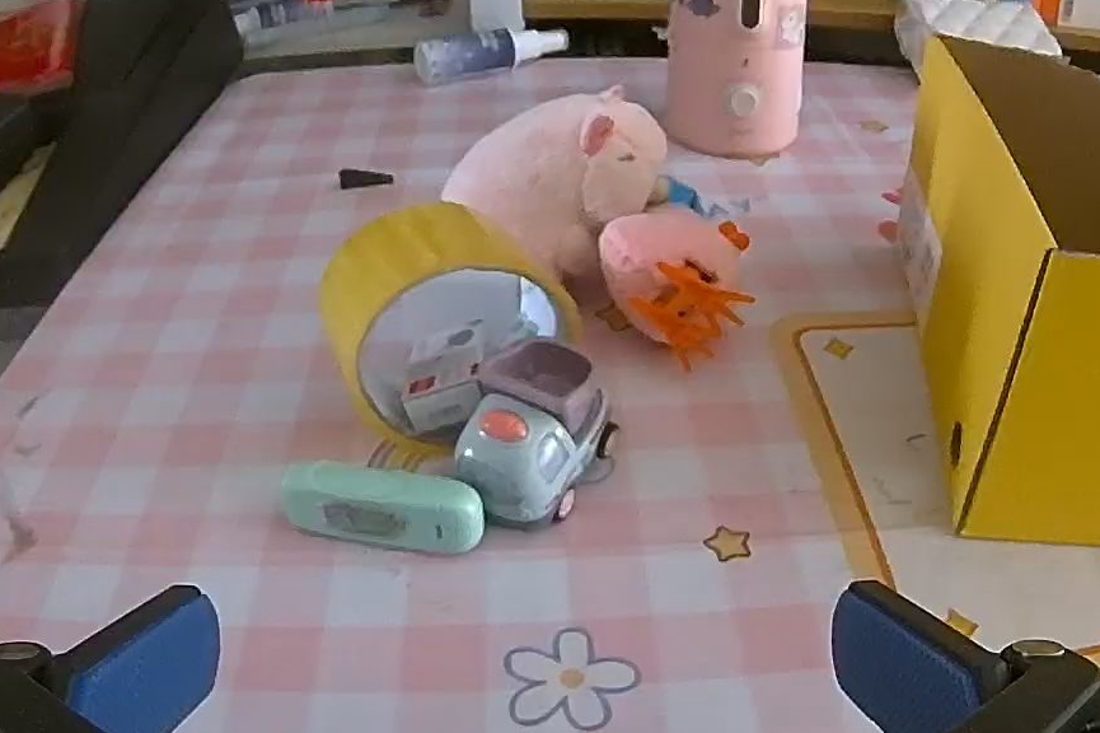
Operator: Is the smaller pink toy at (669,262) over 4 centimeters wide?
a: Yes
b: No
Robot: a: Yes
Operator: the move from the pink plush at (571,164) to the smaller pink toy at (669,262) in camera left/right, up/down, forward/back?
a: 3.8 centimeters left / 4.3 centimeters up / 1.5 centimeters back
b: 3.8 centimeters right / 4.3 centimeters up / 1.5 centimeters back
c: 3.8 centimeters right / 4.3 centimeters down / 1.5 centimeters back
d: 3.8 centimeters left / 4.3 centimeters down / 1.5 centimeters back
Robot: c: 3.8 centimeters right / 4.3 centimeters down / 1.5 centimeters back
